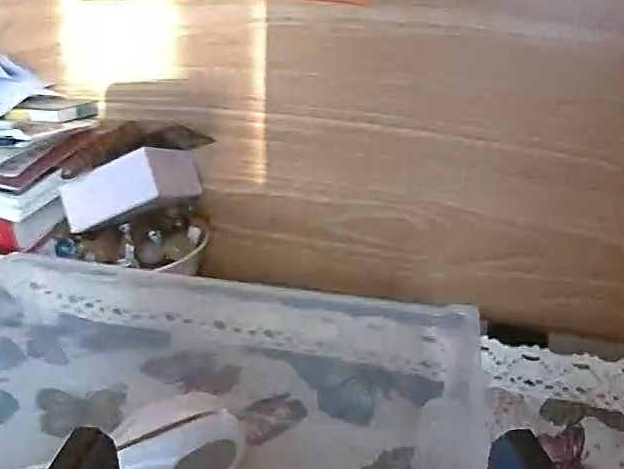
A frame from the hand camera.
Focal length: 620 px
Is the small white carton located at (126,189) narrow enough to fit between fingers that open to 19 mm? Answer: no
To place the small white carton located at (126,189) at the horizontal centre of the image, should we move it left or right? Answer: right
